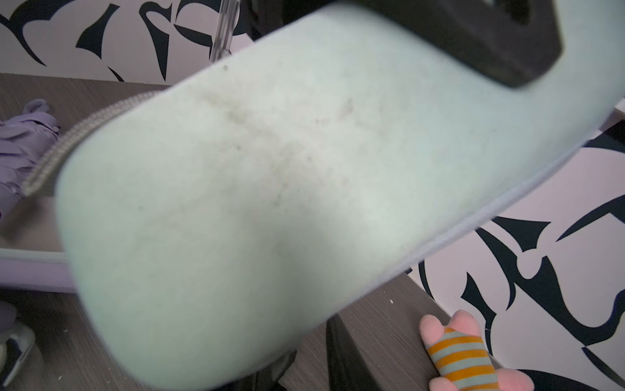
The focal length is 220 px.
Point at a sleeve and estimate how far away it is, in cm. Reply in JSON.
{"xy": [270, 186], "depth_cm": 5.7}
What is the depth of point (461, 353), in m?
0.332
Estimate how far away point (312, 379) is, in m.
0.269
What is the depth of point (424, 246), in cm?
6.5
